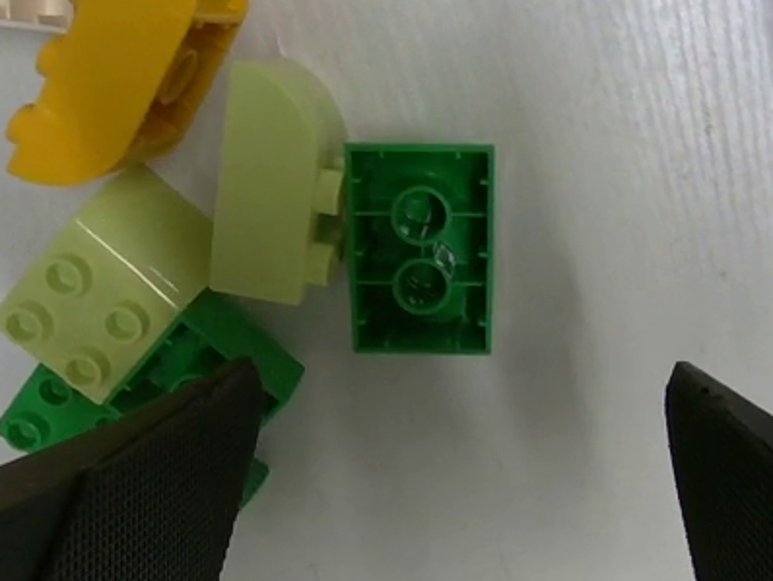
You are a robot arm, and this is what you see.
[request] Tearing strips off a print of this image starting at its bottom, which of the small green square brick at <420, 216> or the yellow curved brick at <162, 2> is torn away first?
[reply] The small green square brick.
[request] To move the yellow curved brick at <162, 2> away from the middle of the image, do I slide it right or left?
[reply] Left.
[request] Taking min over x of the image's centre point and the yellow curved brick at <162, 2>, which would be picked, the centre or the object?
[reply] The object.
